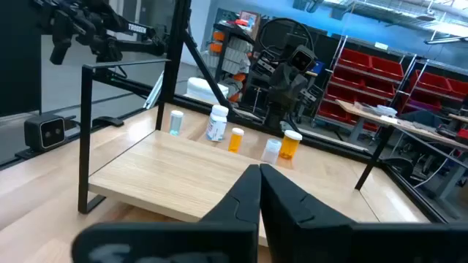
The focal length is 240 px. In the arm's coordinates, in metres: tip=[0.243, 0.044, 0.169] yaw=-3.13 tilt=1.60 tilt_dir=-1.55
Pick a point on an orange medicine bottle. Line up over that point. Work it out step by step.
Orange medicine bottle: at (238, 131)
Where the gripper would land: below the picture
Error right in the picture ≈ 0.022 m
Error up in the picture ≈ 0.400 m
Picture right, in the arm's axes = (cos(yaw), sin(yaw)) = (cos(-3.13), sin(-3.13)) = (-1.000, -0.012)
Picture up, in the arm's axes = (-sin(yaw), cos(yaw)) = (0.012, -1.000)
Move = error right × picture right + error up × picture up = 0.022 × (-1.000, -0.012) + 0.400 × (0.012, -1.000) = (-0.017, -0.400) m
Target = tip + move = (0.243, 0.044) + (-0.017, -0.400) = (0.226, -0.356) m
Distance to move = √((-0.017)² + (-0.400)²) = 0.400 m
Lined up already (within 0.02 m)? 0.400 ≥ 0.02, so no
